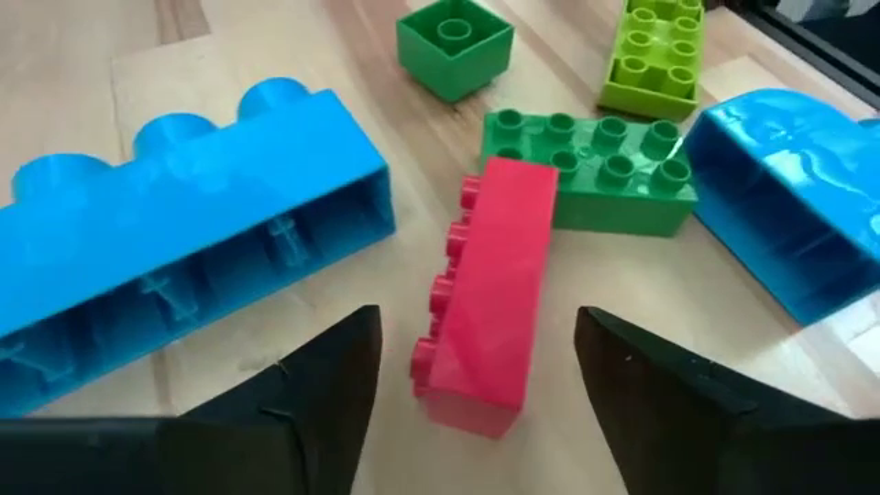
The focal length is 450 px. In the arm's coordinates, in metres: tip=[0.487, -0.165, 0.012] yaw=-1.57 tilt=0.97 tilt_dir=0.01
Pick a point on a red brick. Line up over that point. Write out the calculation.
Red brick: at (490, 297)
Going straight down, the gripper lands at: (483, 329)
Offset right in the picture ≈ 0.000 m
Offset up in the picture ≈ 0.000 m
Picture right, in the arm's axes = (cos(yaw), sin(yaw)) = (cos(-1.57), sin(-1.57)) = (0.001, -1.000)
Picture up, in the arm's axes = (-sin(yaw), cos(yaw)) = (1.000, 0.001)
Move = offset right × picture right + offset up × picture up = 0.000 × (0.001, -1.000) + 0.000 × (1.000, 0.001) = (0.000, 0.000) m
Goal = tip + move = (0.487, -0.165) + (0.000, 0.000) = (0.487, -0.165) m
Distance to move = √(0.000² + 0.000²) = 0.000 m
Lined up before moving (within 0.02 m)? 0.000 < 0.02, so yes
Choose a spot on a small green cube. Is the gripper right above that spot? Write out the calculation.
Small green cube: at (454, 50)
Going straight down, the gripper lands at: (483, 329)
Offset right in the picture ≈ -0.006 m
Offset up in the picture ≈ 0.110 m
Picture right, in the arm's axes = (cos(yaw), sin(yaw)) = (cos(-1.57), sin(-1.57)) = (0.001, -1.000)
Picture up, in the arm's axes = (-sin(yaw), cos(yaw)) = (1.000, 0.001)
Move = offset right × picture right + offset up × picture up = -0.006 × (0.001, -1.000) + 0.110 × (1.000, 0.001) = (0.110, 0.006) m
Goal = tip + move = (0.487, -0.165) + (0.110, 0.006) = (0.597, -0.159) m
Distance to move = √(0.110² + 0.006²) = 0.110 m
Lined up (within 0.02 m)? 0.110 ≥ 0.02, so no
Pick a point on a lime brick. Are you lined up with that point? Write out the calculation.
Lime brick: at (653, 55)
Going straight down, the gripper lands at: (483, 329)
Offset right in the picture ≈ 0.069 m
Offset up in the picture ≈ 0.107 m
Picture right, in the arm's axes = (cos(yaw), sin(yaw)) = (cos(-1.57), sin(-1.57)) = (0.001, -1.000)
Picture up, in the arm's axes = (-sin(yaw), cos(yaw)) = (1.000, 0.001)
Move = offset right × picture right + offset up × picture up = 0.069 × (0.001, -1.000) + 0.107 × (1.000, 0.001) = (0.107, -0.069) m
Goal = tip + move = (0.487, -0.165) + (0.107, -0.069) = (0.594, -0.234) m
Distance to move = √(0.107² + (-0.069)²) = 0.127 m
Lined up (within 0.02 m)? 0.127 ≥ 0.02, so no
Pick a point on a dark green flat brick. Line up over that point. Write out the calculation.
Dark green flat brick: at (591, 173)
Going straight down, the gripper lands at: (483, 329)
Offset right in the picture ≈ 0.034 m
Offset up in the picture ≈ 0.048 m
Picture right, in the arm's axes = (cos(yaw), sin(yaw)) = (cos(-1.57), sin(-1.57)) = (0.001, -1.000)
Picture up, in the arm's axes = (-sin(yaw), cos(yaw)) = (1.000, 0.001)
Move = offset right × picture right + offset up × picture up = 0.034 × (0.001, -1.000) + 0.048 × (1.000, 0.001) = (0.048, -0.034) m
Goal = tip + move = (0.487, -0.165) + (0.048, -0.034) = (0.535, -0.199) m
Distance to move = √(0.048² + (-0.034)²) = 0.059 m
Lined up before moving (within 0.02 m)? 0.059 ≥ 0.02, so no
